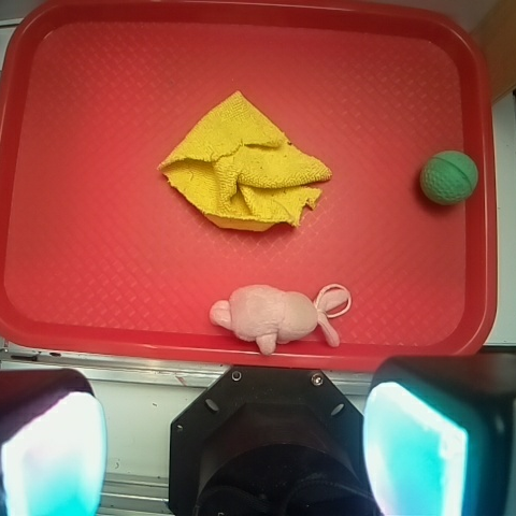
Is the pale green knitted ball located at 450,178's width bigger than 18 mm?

yes

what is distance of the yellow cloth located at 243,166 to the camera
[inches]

The depth is 11.2 in.

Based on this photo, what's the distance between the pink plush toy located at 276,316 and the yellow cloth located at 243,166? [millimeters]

Just about 122 mm.

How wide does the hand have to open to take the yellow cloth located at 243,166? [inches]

My estimate is 4.6 in.

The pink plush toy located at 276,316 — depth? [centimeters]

It's roughly 25.0 cm from the lens.

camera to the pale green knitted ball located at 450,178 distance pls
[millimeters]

259 mm.

